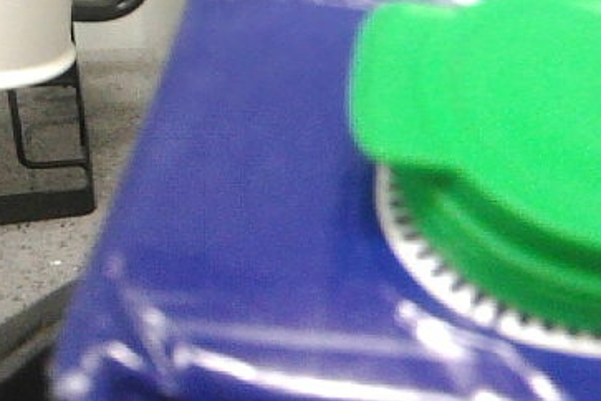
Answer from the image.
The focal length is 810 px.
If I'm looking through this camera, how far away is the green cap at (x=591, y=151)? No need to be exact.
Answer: 56 millimeters
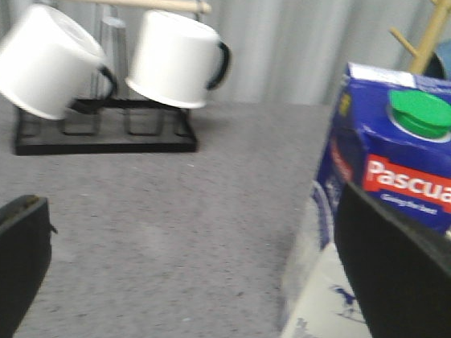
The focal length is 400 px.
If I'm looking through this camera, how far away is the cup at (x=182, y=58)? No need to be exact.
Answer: 428 millimeters
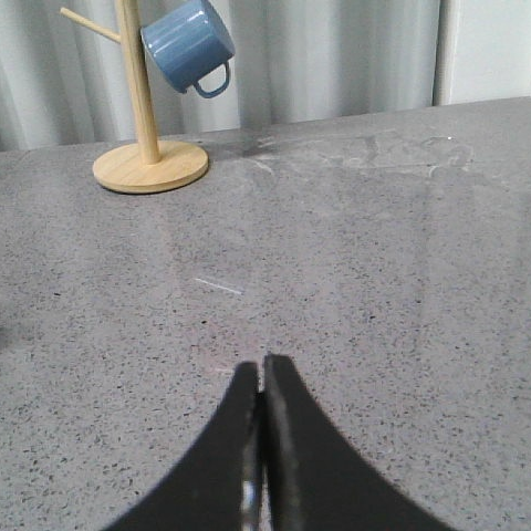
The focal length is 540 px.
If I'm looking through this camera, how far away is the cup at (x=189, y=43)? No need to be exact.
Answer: 499 millimeters
